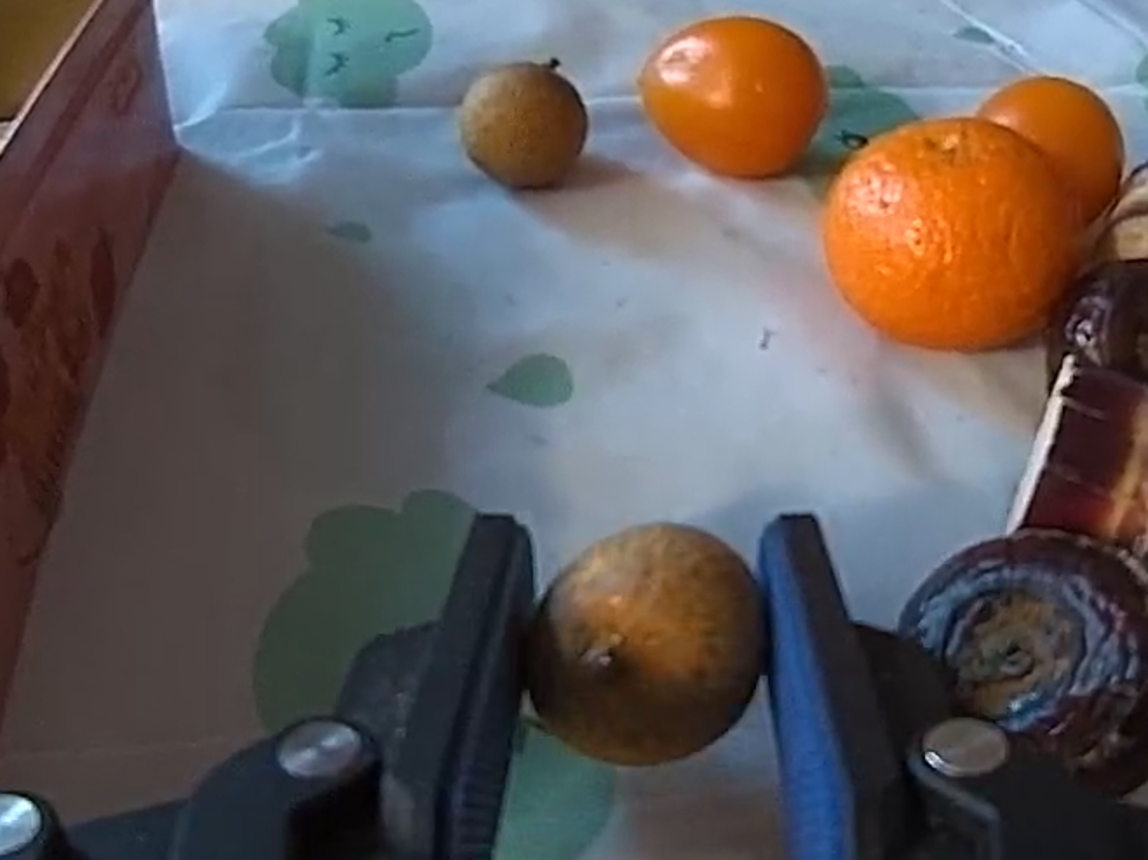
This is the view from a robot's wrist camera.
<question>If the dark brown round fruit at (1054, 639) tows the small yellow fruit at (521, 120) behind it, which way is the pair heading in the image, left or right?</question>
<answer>Right</answer>
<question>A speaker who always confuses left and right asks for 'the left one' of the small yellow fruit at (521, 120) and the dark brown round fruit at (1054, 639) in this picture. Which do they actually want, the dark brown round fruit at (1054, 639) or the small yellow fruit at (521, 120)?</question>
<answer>The dark brown round fruit</answer>
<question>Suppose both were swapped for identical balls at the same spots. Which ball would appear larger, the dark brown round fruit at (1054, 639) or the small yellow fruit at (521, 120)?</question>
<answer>The dark brown round fruit</answer>
